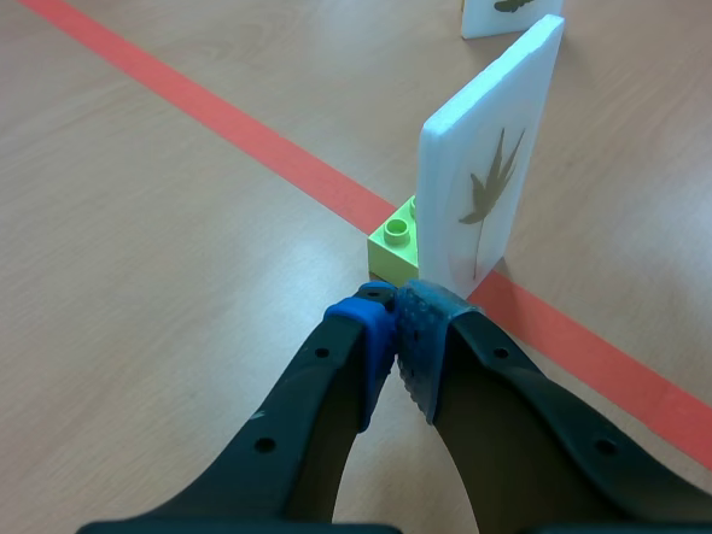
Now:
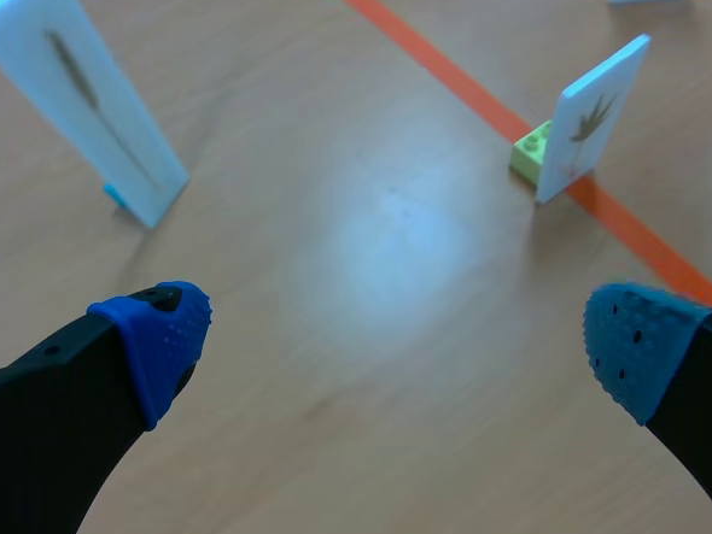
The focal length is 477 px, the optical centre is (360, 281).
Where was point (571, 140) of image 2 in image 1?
[463, 222]
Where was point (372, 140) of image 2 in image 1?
[127, 263]
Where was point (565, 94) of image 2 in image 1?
[431, 129]
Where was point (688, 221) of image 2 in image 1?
[669, 321]
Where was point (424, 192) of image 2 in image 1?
[222, 346]
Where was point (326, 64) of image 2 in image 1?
[57, 150]
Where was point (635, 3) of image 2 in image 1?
[494, 35]
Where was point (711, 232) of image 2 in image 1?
[708, 334]
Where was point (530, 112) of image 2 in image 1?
[387, 185]
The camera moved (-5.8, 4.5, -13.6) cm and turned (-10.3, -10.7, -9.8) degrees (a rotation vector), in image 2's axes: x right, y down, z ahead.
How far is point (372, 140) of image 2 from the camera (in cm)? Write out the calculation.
Match in image 1: (127, 263)
Lens distortion: small
With the camera's turn undone = (127, 263) rotated by (10.3, 10.7, 9.8) degrees = (237, 149)
Shift in x = 237 - 372 = -135 px
Pixels from centre = 237 - 360 = -123 px
Depth = (focal length * move right - pixels from centre * move ahead) / shift = (477 * (-5.8) - (-123) * (-13.6)) / (-135) = (-2766.6 - 1672.8) / (-135) = -4439.4 / (-135) = 32.9 cm
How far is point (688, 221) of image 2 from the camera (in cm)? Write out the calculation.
Match in image 1: (669, 321)
Lens distortion: small
With the camera's turn undone = (669, 321) rotated by (10.3, 10.7, 9.8) degrees = (804, 303)
Shift in x = 804 - 688 = 116 px
Pixels from centre = 804 - 360 = 444 px
Depth = (focal length * move right - pixels from centre * move ahead) / shift = (477 * (-5.8) - 444 * (-13.6)) / 116 = (-2766.6 - (-6038.4)) / 116 = 3271.8 / 116 = 28.2 cm
